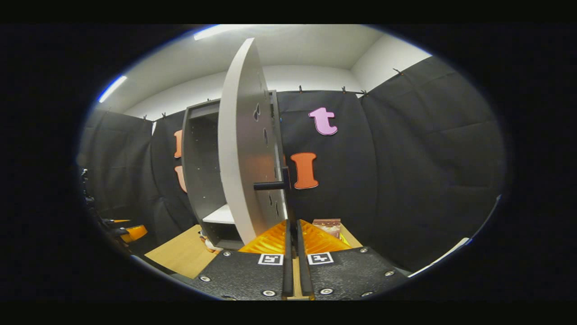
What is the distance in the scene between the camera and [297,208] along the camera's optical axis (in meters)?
1.016

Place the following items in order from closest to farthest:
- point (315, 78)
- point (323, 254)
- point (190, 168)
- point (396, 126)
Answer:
point (323, 254) → point (190, 168) → point (396, 126) → point (315, 78)

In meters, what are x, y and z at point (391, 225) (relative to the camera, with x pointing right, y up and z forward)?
(0.883, -0.505, 0.798)

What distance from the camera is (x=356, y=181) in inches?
37.08

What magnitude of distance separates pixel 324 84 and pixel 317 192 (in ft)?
3.696

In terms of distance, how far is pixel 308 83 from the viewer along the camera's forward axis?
38.82 inches

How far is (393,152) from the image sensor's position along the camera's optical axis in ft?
2.580

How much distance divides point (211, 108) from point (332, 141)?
0.832 metres

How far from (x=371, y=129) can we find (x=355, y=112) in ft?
0.652

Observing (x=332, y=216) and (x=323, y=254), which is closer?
(x=323, y=254)

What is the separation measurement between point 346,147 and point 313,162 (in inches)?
11.03

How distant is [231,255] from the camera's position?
0.217 ft

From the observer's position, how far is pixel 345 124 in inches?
36.28

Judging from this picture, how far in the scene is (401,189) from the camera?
2.424 ft

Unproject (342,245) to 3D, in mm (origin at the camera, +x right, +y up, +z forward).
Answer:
(43, -65, 87)

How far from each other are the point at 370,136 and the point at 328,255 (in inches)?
43.95

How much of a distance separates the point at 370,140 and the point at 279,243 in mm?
1102

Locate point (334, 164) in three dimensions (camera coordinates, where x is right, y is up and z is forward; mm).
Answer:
(330, 76, 955)

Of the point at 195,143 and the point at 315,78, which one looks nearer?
the point at 195,143

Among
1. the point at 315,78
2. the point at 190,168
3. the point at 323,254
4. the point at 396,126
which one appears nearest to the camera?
the point at 323,254

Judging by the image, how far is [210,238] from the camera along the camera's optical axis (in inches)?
21.85

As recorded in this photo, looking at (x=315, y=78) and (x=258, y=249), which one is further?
(x=315, y=78)

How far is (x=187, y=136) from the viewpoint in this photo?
1.489ft
